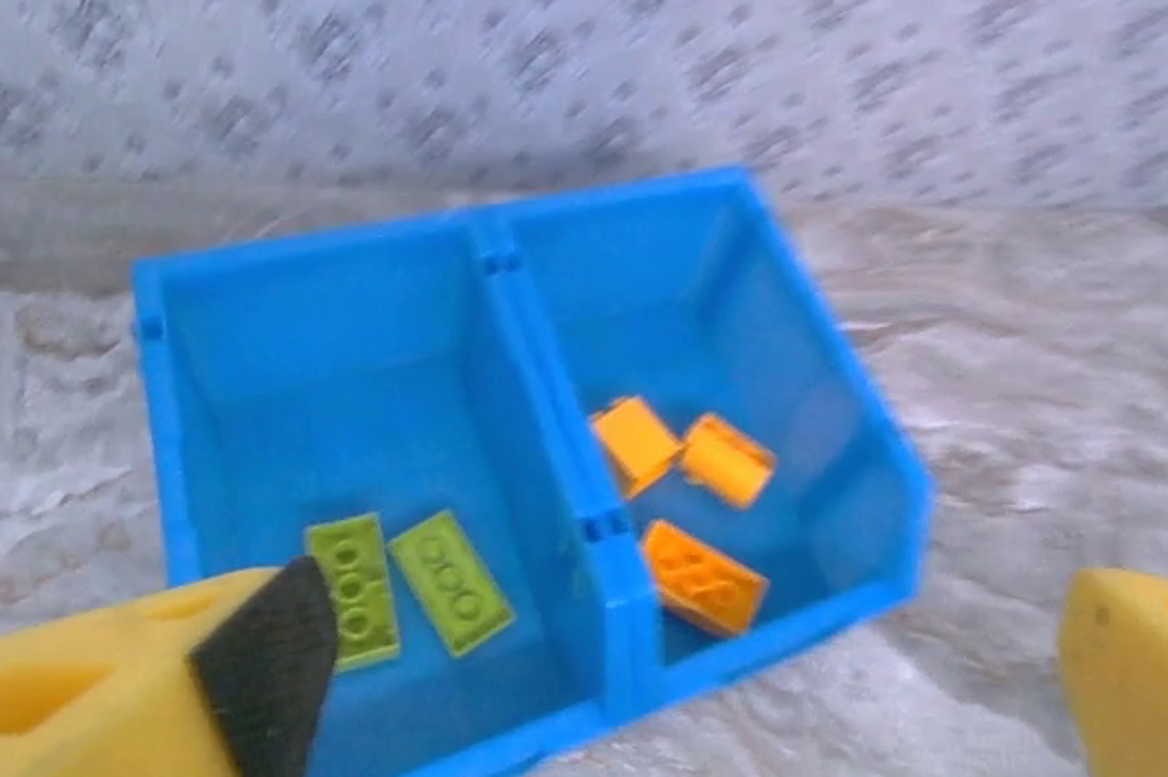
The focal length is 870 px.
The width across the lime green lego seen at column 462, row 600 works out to 3.3 cm.
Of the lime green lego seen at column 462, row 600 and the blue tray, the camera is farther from the blue tray.
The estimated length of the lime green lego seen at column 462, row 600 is 6.4 cm.
